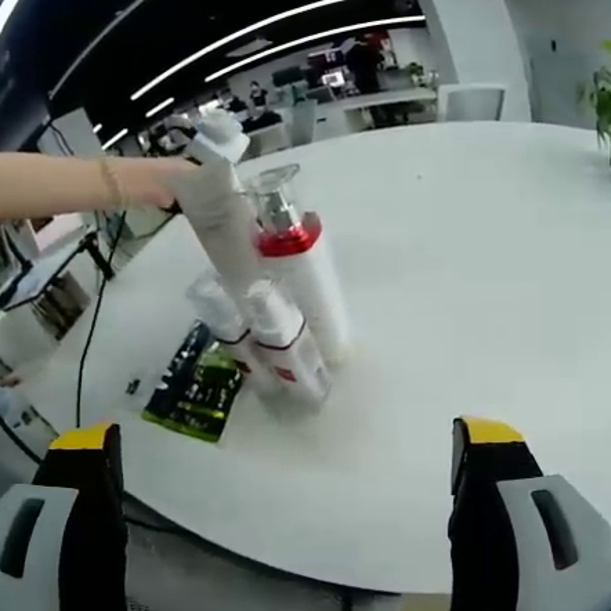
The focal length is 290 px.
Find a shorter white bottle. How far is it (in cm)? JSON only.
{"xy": [282, 336], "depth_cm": 17.7}
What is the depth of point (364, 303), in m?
0.30
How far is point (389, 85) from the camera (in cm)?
276.3
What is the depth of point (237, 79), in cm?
422.3
